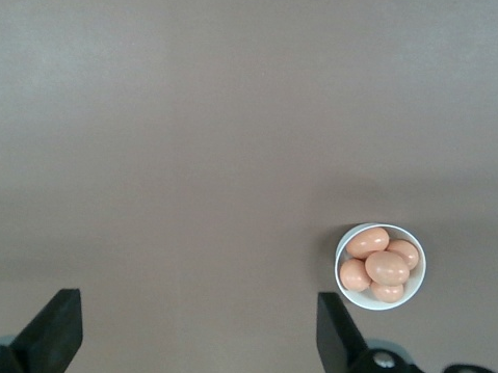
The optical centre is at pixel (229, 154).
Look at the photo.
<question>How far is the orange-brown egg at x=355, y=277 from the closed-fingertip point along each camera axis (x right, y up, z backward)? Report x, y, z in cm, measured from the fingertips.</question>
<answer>(17.6, -10.3, -36.4)</answer>
